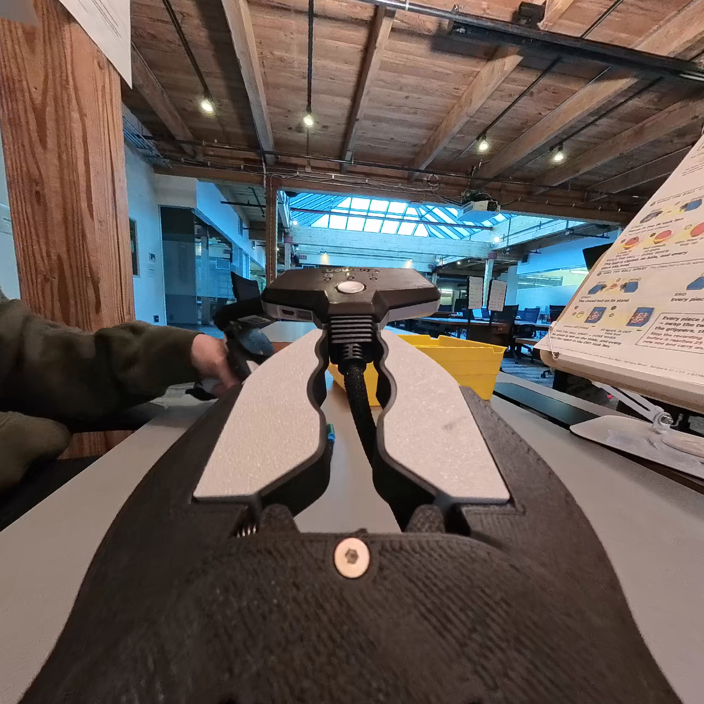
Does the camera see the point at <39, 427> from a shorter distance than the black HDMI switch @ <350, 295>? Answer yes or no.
no
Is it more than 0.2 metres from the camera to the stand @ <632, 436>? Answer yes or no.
yes
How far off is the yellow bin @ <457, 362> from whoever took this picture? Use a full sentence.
The yellow bin @ <457, 362> has a depth from the camera of 0.510 metres.
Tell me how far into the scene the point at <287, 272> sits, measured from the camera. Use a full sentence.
The camera is separated from the point at <287, 272> by 0.176 metres.
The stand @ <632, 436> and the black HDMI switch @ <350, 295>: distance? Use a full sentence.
Measured point to point, the stand @ <632, 436> and the black HDMI switch @ <350, 295> are 0.491 metres apart.
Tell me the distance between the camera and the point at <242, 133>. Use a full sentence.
The point at <242, 133> appears at a camera distance of 4.491 metres.
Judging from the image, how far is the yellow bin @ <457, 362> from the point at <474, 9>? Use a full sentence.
The estimated distance from the point at <474, 9> to the yellow bin @ <457, 362> is 3.667 metres.
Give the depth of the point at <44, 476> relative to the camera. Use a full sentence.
In this image, the depth of the point at <44, 476> is roughly 0.295 metres.
